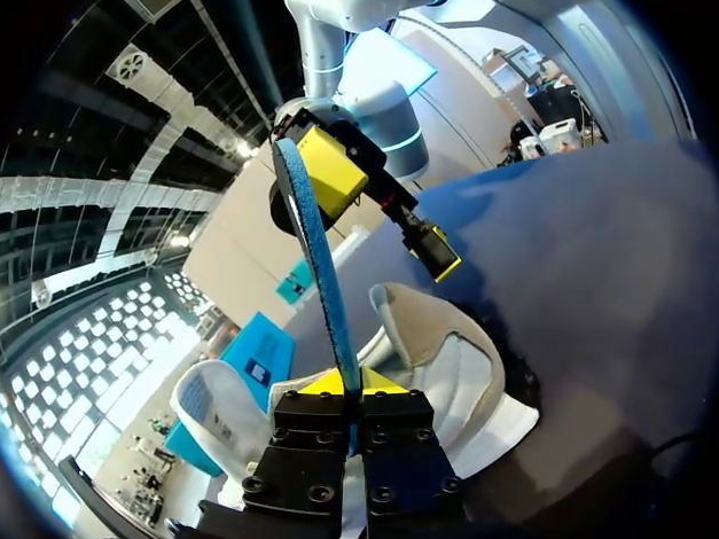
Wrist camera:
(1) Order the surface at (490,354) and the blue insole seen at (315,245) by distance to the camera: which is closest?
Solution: the blue insole seen at (315,245)
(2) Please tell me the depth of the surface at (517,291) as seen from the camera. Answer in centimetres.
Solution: 19.0 centimetres
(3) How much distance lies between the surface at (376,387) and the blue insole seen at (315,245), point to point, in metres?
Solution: 0.062 metres
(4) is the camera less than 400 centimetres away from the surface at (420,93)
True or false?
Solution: true
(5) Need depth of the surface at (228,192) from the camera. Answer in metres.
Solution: 2.023 metres
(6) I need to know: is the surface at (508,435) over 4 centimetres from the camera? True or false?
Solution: true
